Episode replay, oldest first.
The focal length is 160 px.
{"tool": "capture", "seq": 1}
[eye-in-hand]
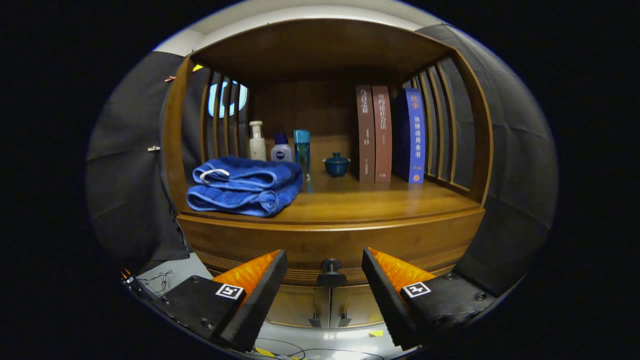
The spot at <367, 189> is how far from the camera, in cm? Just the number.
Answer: 31.4
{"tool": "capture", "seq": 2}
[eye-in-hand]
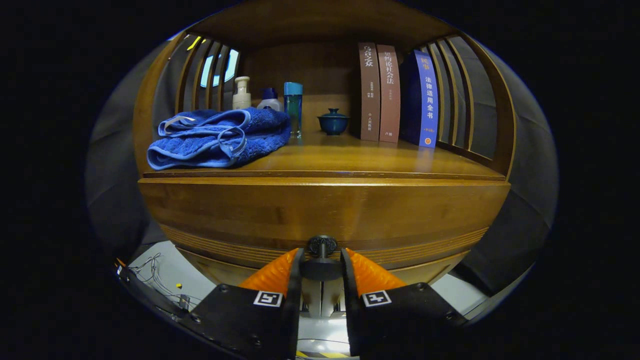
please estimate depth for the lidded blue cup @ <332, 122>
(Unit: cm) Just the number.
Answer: 31.1
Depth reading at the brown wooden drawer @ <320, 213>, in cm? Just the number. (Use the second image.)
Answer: 12.2
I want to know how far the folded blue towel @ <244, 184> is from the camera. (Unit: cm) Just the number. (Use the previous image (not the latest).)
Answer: 21.8
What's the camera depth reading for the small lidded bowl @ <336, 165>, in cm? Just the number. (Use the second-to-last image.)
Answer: 39.8
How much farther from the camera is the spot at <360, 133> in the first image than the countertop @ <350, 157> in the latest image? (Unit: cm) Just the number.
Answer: 18.0
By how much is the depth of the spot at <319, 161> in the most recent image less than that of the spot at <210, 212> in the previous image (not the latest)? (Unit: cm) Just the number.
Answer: 6.1
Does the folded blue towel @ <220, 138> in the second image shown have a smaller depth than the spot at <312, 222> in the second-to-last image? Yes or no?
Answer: Yes
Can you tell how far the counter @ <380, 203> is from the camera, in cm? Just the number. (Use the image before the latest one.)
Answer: 24.2
